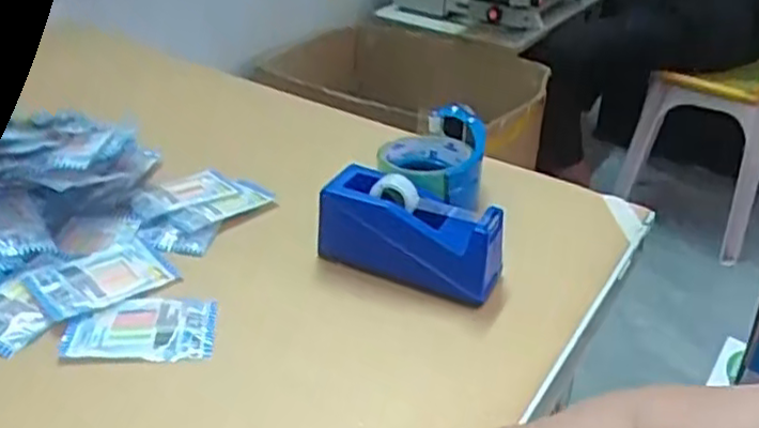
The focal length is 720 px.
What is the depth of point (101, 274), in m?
0.567
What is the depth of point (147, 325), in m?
0.524
